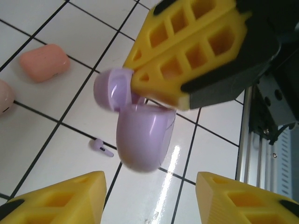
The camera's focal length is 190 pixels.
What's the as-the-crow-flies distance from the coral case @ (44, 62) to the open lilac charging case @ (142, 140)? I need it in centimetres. 23.9
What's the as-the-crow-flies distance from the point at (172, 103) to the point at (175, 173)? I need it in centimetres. 21.6
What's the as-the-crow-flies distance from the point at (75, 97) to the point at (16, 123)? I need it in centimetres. 8.0
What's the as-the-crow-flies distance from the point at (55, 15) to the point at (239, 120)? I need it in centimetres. 39.0
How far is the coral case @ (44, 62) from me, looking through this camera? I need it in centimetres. 24.8
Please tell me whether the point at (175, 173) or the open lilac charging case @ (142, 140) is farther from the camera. point at (175, 173)
